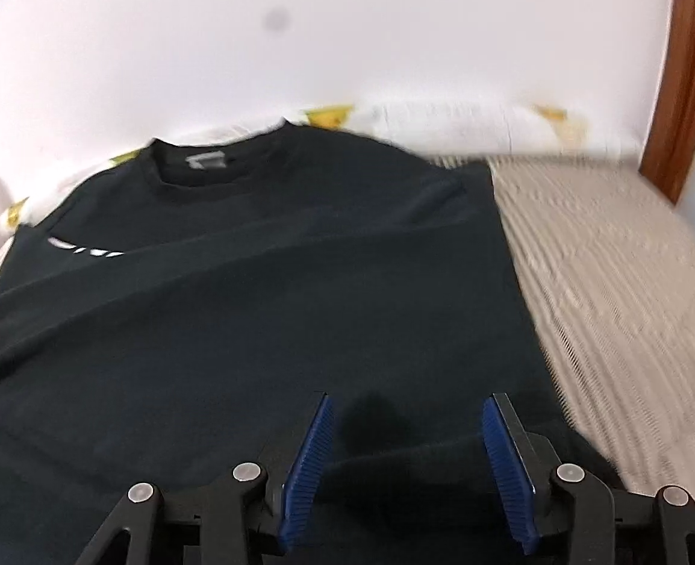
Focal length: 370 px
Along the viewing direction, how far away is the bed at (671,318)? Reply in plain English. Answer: The bed at (671,318) lies at roughly 18 centimetres from the camera.
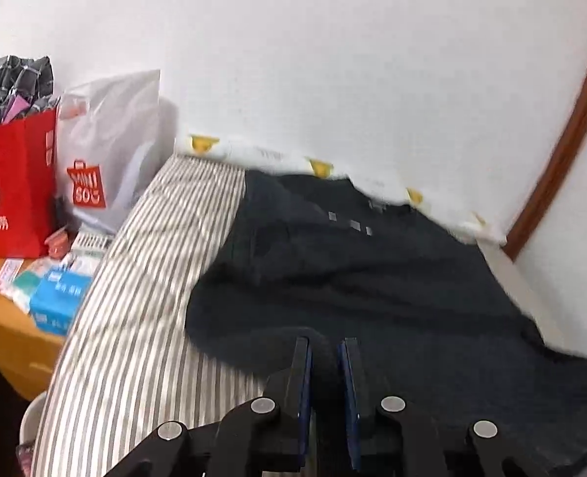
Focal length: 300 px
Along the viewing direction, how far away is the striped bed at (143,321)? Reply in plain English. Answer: The striped bed at (143,321) lies at roughly 25 centimetres from the camera.
